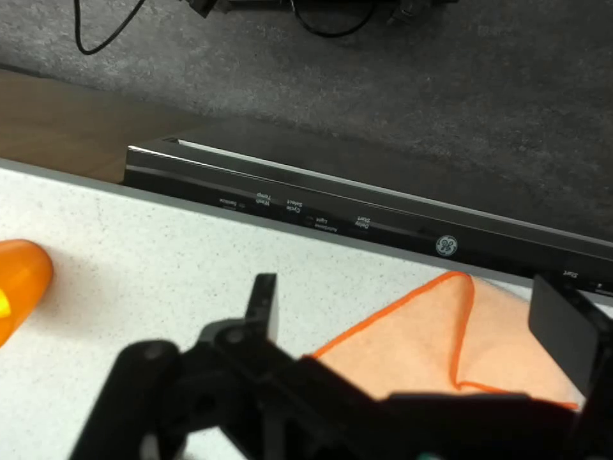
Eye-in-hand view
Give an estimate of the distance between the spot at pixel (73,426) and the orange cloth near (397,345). Looks like 12.8 inches.
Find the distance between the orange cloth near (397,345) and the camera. 16.4 inches or so.
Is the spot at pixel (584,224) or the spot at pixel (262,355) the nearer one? The spot at pixel (262,355) is nearer.
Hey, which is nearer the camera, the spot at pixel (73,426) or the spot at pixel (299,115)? The spot at pixel (73,426), it seems.
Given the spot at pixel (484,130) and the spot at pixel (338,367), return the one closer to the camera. That would be the spot at pixel (338,367).
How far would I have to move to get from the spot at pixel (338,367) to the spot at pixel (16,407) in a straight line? It comes to 12.4 inches.
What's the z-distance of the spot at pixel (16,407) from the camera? Estimated at 18.0 inches.
